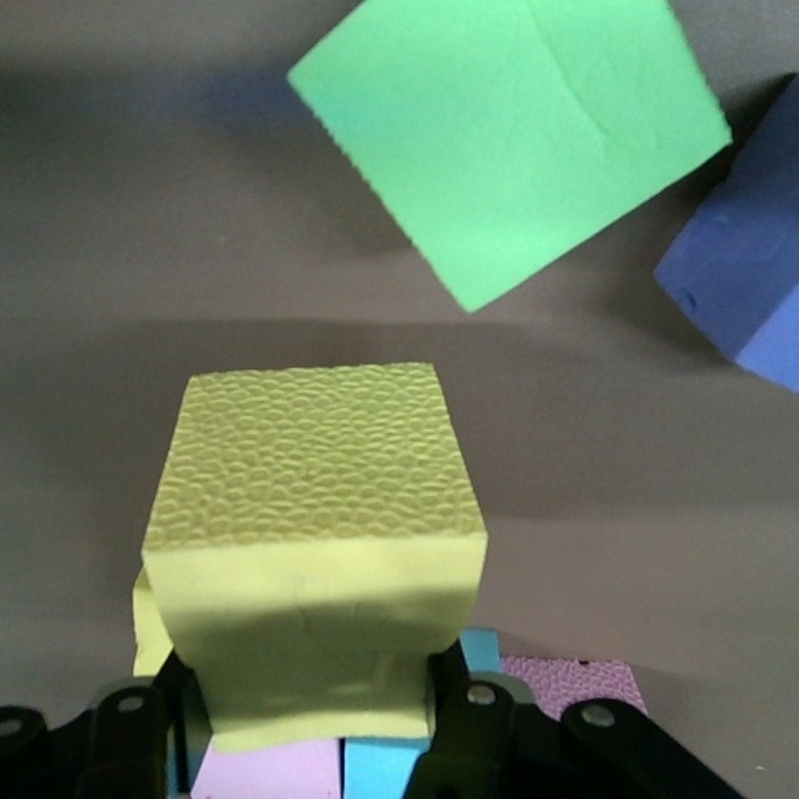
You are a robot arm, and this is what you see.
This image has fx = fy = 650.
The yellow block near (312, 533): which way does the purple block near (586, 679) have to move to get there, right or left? left
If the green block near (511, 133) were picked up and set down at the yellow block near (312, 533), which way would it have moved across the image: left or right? left
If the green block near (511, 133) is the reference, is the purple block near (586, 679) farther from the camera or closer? farther
